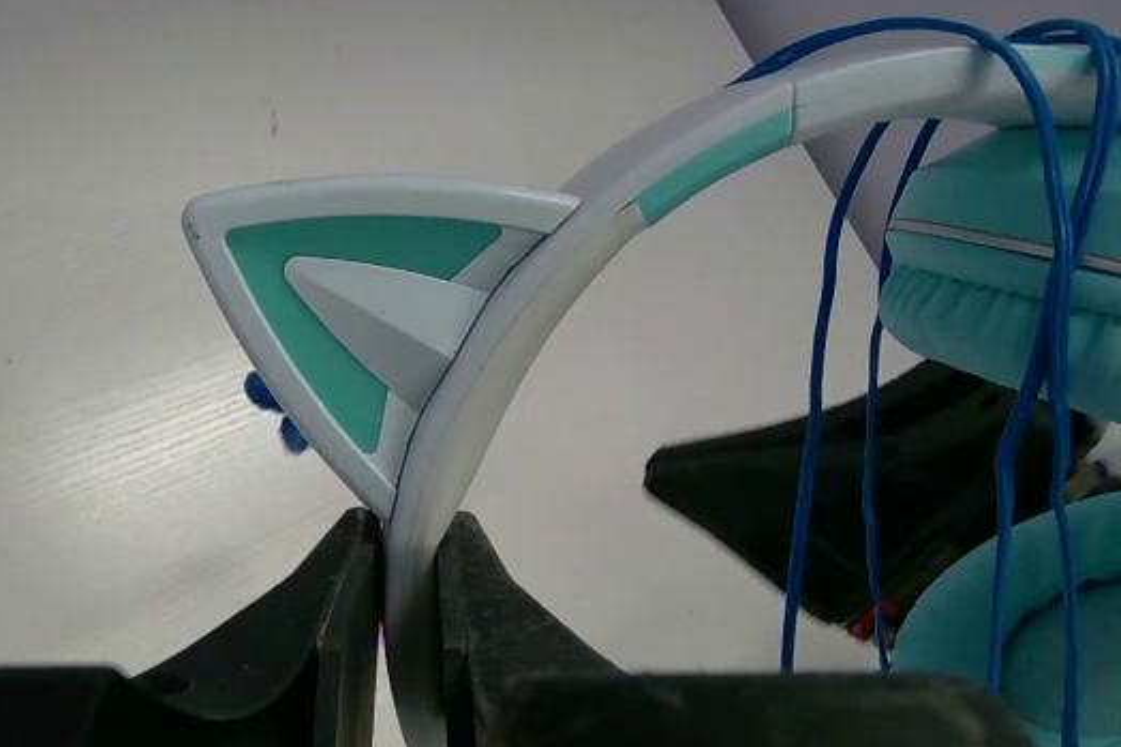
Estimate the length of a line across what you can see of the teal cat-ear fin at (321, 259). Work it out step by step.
True span ~ 3.8 cm
Endpoints: (217, 195), (459, 345)
Span in pixels = sqrt((459 - 217)**2 + (345 - 195)**2) = 285 px
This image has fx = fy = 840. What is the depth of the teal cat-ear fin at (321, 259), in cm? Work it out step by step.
Depth = focal length * true span / span in pixels = 840 * 3.8 / 285 = 11.2 cm
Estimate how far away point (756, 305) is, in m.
0.645
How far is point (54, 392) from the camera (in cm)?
42.4
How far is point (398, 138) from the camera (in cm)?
55.8
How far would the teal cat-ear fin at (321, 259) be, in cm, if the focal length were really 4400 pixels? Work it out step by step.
Depth = focal length * true span / span in pixels = 4400 * 3.8 / 285 = 58.7 cm
